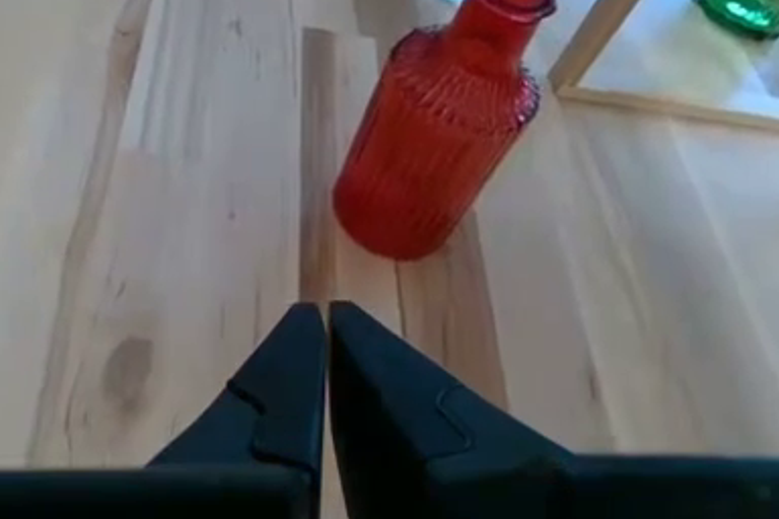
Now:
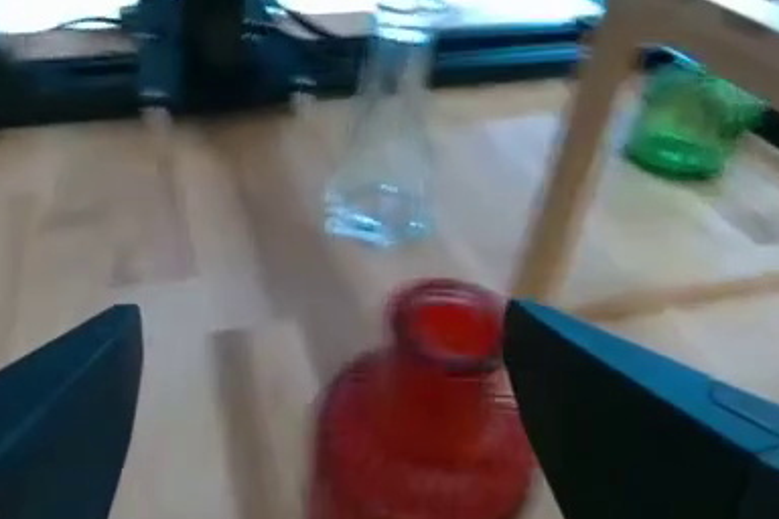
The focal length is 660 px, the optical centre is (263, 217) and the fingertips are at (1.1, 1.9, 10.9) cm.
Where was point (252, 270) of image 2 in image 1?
out of view
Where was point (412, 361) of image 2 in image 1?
[482, 9]
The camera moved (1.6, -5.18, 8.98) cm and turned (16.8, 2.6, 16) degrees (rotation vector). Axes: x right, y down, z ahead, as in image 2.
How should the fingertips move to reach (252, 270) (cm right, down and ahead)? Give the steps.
Match in image 1: out of view, so can't triangulate
Depth by eye ≈ 34.9 cm
Right of the camera = (x - centre x) · depth / focal length = (252 - 263) · 34.9 / 660 = -0.6 cm
Down from the camera = (y - centre y) · depth / focal length = (270 - 217) · 34.9 / 660 = 2.8 cm
Offset = (right, down, depth) - fingertips = (-0.6, 2.8, 34.9) - (1.1, 1.9, 10.9) = (-1.7, 0.9, 24.0) cm
Would closing now pinch that exact spot? no
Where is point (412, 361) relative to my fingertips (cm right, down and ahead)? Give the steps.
Match in image 1: (482, 9)
Lens distortion: small
With the camera's turn undone = (482, 9) rotated by (-16.8, -2.6, -16) degrees = (403, 164)
Shift in y = 164 - 361 = -197 px
Pixels from centre = 164 - 217 = -53 px
Depth = (focal length · move down - pixels from centre · move ahead) / shift = (660 · (-5.18) - (-53) · 8.98) / (-197) = (-3418.8 - (-475.94)) / (-197) = -2942.86 / (-197) = 14.9 cm
Right of the camera = (x - centre x) · depth / focal length = (412 - 263) · 14.9 / 660 = 3.4 cm
Down from the camera = (y - centre y) · depth / focal length = (361 - 217) · 14.9 / 660 = 3.3 cm
Offset = (right, down, depth) - fingertips = (3.4, 3.3, 14.9) - (1.1, 1.9, 10.9) = (2.3, 1.4, 4.0) cm
Would closing now pinch that exact spot? no
